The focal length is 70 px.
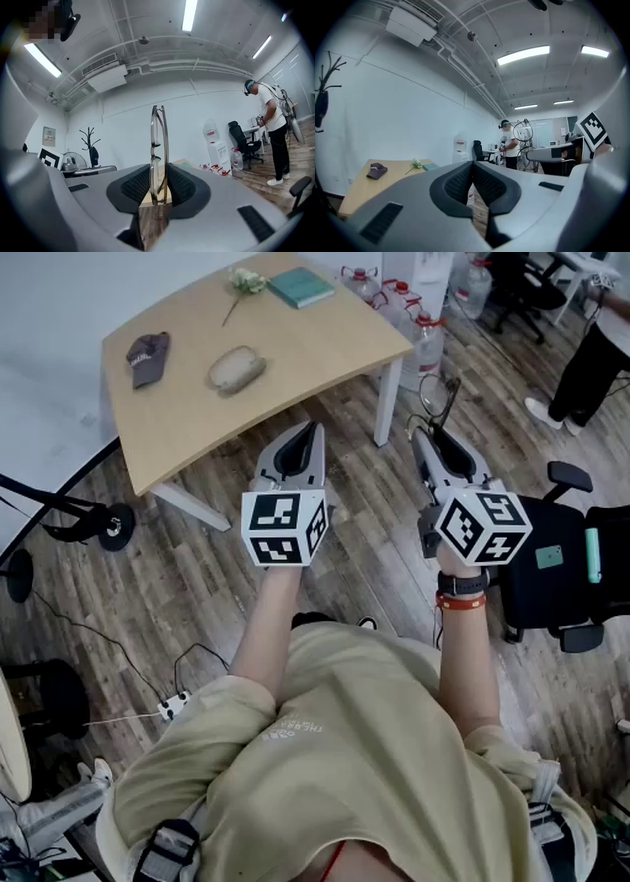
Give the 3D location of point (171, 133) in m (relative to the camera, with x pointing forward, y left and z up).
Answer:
(1.852, -0.347, -0.174)

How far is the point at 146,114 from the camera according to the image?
6.651ft

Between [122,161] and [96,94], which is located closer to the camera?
[122,161]

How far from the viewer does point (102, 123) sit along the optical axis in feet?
6.73

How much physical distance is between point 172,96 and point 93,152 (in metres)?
2.41

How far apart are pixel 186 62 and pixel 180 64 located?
218 mm

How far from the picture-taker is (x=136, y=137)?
1.88 metres

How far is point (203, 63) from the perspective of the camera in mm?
1828

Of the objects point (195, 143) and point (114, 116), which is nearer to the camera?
point (195, 143)

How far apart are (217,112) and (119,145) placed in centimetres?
304.3

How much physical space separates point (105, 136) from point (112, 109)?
0.89 meters

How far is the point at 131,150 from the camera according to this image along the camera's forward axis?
1799mm

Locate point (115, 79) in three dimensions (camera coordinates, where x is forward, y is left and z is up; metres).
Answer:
(1.845, 1.286, 1.422)

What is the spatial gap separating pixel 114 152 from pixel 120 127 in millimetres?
734

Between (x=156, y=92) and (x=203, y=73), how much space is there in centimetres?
214.5

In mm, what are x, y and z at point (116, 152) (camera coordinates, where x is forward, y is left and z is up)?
(1810, 1129, -679)

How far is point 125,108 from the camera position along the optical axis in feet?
6.98

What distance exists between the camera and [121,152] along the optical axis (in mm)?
1798

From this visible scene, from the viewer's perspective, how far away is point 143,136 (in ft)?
6.16

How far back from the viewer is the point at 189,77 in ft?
7.66
